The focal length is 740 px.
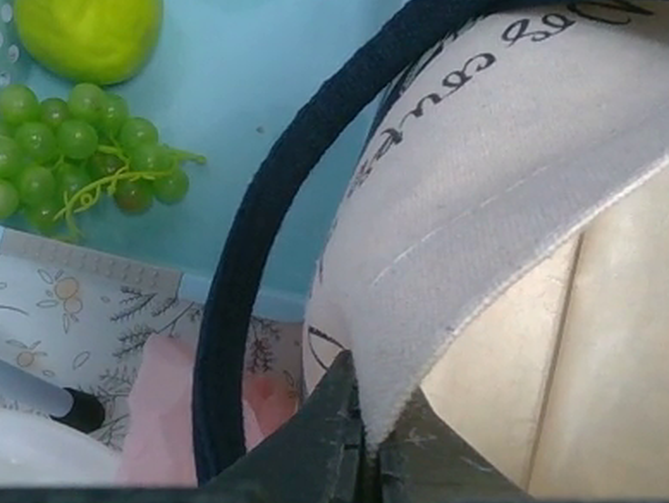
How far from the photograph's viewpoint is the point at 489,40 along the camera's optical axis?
13.5 cm

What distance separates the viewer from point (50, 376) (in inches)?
15.48

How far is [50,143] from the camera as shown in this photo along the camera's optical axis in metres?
0.36

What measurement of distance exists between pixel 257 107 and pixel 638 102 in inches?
12.46

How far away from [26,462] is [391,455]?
0.631 ft

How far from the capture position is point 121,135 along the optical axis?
1.229ft

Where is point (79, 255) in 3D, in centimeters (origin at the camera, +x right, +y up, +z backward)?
(-10.7, -0.2, -32.1)

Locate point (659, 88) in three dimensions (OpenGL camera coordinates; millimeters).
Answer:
(51, 25, -112)

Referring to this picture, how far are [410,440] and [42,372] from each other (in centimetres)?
34.2

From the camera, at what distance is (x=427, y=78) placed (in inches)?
5.51

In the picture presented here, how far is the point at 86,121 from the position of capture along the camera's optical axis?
1.202ft

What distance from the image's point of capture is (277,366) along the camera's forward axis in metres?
0.38

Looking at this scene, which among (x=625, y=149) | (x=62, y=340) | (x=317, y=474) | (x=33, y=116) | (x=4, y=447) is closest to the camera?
(x=317, y=474)

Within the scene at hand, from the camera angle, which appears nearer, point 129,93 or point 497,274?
point 497,274

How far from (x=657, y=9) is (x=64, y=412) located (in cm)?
32.4

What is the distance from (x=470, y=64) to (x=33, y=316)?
0.33 meters

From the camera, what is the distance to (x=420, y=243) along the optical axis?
0.12m

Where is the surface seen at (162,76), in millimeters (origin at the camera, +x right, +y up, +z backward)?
(-94, 96, -417)

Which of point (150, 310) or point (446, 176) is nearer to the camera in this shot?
point (446, 176)

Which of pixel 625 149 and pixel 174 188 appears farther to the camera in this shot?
pixel 174 188

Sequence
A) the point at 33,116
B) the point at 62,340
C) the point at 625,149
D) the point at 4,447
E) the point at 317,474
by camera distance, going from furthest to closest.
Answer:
the point at 62,340 → the point at 33,116 → the point at 4,447 → the point at 625,149 → the point at 317,474

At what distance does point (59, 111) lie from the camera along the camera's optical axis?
14.37 inches

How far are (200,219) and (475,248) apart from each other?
30.8 centimetres
